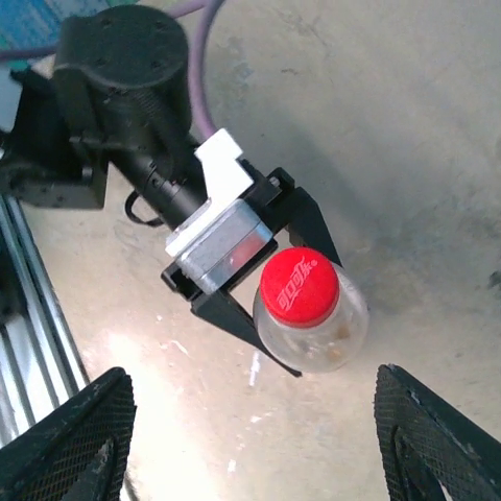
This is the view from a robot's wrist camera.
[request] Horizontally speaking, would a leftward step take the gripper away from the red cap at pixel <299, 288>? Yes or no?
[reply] yes
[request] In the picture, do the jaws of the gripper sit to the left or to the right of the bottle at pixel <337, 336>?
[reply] left
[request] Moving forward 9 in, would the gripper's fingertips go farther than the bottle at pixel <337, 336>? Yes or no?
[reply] yes
